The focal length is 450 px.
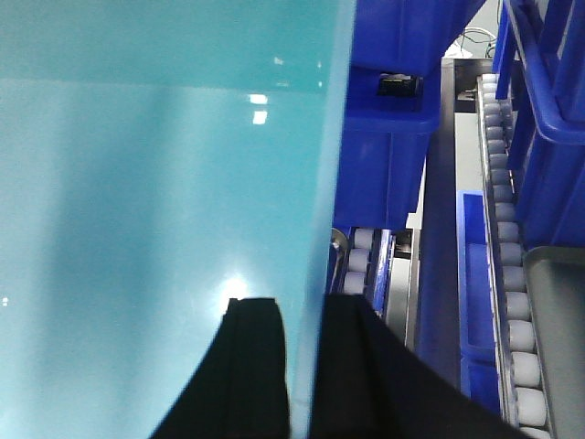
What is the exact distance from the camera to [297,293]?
22.4 cm

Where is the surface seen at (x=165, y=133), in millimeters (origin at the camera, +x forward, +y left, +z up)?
(224, 62, 35)

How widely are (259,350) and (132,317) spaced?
144mm

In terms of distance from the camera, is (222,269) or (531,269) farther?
(531,269)

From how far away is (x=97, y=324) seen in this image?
0.219 m

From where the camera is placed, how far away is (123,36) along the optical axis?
236mm

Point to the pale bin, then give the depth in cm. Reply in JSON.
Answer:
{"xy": [147, 183], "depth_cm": 21.4}

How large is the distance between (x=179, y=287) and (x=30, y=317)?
0.075m

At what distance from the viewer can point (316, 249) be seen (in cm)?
12.0

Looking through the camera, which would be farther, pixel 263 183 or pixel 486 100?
pixel 486 100

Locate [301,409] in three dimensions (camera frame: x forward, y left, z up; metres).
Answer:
(0.081, -0.002, -0.037)

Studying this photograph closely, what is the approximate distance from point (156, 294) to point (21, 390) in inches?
3.15

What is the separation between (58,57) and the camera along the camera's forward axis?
237 millimetres

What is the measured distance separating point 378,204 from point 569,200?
19.4cm

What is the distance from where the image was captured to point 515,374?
16.95 inches

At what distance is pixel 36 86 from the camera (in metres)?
0.241

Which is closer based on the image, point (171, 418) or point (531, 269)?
point (171, 418)

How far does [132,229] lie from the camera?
0.708ft
